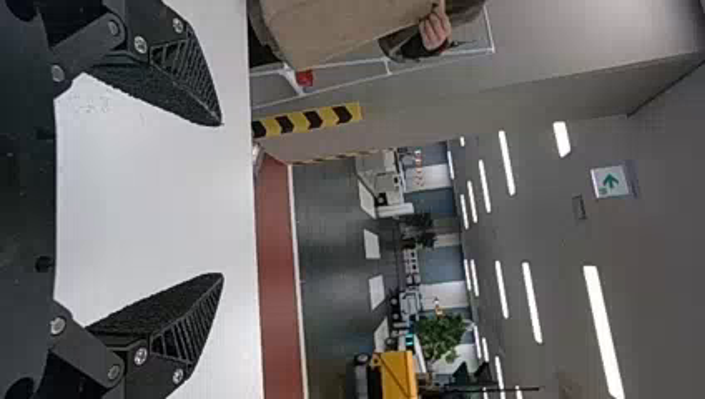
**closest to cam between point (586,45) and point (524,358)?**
point (586,45)

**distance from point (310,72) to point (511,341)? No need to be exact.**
approx. 7.8 m

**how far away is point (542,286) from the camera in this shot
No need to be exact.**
approx. 5.3 m

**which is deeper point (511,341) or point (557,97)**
point (511,341)

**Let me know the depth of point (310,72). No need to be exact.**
approx. 2.1 m

